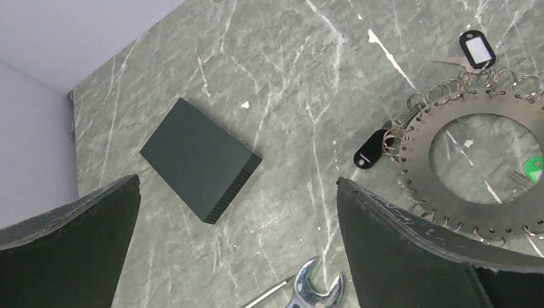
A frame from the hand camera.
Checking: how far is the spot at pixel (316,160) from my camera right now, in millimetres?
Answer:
About 389 millimetres
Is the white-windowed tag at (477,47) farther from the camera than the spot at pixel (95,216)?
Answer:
Yep
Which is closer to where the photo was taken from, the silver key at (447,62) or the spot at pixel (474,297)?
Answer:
The spot at pixel (474,297)
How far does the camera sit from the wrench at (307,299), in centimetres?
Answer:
About 33.9 centimetres
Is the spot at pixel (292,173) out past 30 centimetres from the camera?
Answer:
Yep
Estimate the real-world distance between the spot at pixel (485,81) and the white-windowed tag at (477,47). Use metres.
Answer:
About 0.038 metres
